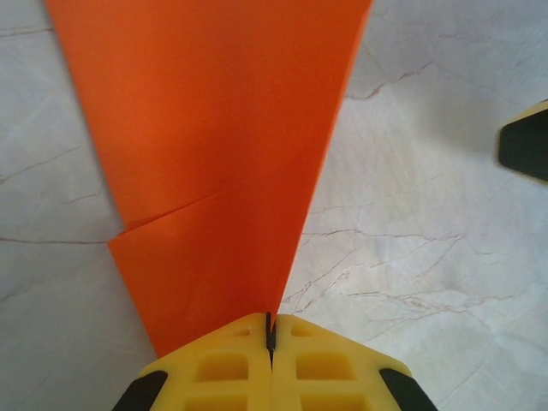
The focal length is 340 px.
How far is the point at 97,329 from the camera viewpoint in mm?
81

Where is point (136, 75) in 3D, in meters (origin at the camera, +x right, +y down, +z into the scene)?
(-0.034, -0.033, 0.085)

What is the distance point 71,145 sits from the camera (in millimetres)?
79

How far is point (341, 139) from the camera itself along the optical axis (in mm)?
125

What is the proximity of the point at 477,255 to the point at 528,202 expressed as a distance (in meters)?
0.069

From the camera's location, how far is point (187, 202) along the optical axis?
93 mm

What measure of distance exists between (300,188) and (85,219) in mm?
66

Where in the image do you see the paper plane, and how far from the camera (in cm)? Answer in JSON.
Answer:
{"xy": [223, 129], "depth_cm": 9.9}

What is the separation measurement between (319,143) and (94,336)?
0.294ft

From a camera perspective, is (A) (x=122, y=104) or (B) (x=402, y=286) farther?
(B) (x=402, y=286)

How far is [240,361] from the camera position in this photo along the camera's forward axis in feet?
0.231

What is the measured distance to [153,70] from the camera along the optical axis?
0.286 feet

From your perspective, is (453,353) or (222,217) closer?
(222,217)

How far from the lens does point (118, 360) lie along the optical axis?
3.26 inches

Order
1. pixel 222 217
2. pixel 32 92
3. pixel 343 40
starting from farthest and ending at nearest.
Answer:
1. pixel 343 40
2. pixel 222 217
3. pixel 32 92

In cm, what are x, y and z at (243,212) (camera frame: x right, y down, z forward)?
(-0.8, 0.2, 10.3)

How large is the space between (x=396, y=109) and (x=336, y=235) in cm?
6.3

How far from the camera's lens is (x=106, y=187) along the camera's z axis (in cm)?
8.2
